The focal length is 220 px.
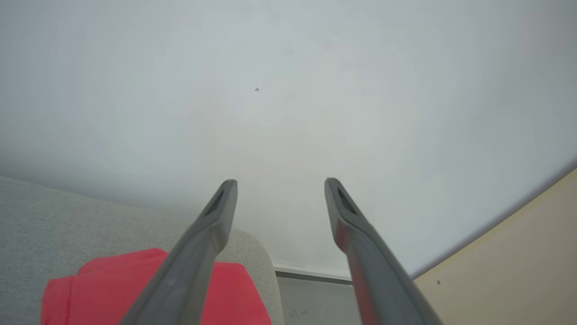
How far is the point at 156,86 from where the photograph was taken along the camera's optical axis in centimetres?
33.6

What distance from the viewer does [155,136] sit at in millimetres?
380

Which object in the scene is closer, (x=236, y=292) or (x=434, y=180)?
(x=236, y=292)

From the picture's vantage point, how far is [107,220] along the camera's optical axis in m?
0.288

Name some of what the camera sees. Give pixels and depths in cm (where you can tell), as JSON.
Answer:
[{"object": "pale wall", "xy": [289, 90], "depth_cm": 37.0}, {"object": "beige floor", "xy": [509, 262]}, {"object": "garment", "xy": [108, 289]}]

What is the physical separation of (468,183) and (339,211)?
636 mm

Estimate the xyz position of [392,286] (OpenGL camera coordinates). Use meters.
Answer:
(0.030, -0.031, -0.063)

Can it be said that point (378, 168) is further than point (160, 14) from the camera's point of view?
Yes

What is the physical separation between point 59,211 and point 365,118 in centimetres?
48.1

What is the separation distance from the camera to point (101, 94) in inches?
13.00

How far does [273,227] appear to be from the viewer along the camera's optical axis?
551 millimetres

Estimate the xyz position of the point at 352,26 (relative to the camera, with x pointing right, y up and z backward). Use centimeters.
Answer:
(9.6, 22.7, -32.9)

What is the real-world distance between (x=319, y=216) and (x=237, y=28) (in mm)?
417

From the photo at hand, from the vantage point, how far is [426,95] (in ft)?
1.339

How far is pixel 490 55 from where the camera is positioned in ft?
1.237

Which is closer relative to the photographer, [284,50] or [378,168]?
[284,50]

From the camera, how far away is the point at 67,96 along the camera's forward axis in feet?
1.062

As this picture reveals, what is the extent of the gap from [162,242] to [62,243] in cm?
10.4
